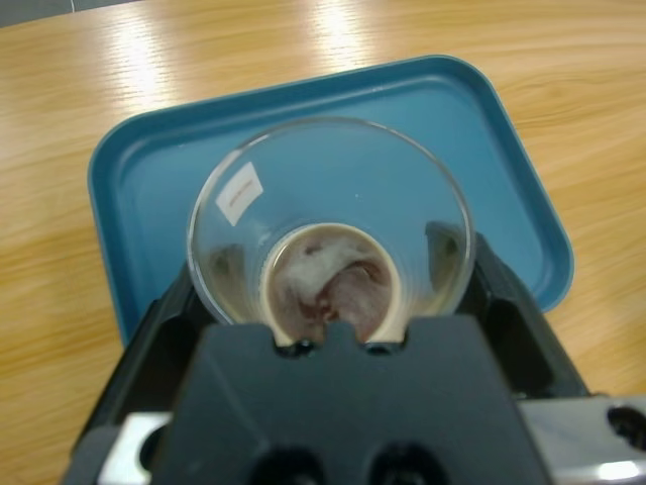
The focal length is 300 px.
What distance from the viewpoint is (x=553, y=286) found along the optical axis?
0.171 meters

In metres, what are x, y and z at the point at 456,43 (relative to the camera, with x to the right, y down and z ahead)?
(0.089, -0.153, 0.209)

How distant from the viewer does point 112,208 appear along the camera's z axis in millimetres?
155

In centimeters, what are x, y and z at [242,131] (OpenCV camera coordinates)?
(-5.1, -7.6, 17.5)

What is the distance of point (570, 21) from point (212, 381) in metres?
0.348

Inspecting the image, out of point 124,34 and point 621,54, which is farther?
point 621,54

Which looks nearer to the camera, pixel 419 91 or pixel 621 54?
pixel 419 91

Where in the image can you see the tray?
(151, 171)

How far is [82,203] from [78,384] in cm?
9.1

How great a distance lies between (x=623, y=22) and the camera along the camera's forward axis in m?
0.238

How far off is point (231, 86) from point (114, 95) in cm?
6.7

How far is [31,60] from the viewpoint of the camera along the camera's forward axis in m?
0.171

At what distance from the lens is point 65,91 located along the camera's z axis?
16.9 cm

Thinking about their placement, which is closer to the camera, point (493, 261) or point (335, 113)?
point (493, 261)

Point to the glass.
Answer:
(329, 227)

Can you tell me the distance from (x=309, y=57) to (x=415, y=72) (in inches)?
2.71

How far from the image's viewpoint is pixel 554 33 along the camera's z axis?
0.731 ft

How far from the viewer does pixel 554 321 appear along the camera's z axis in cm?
17.3

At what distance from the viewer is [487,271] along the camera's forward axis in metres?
0.087
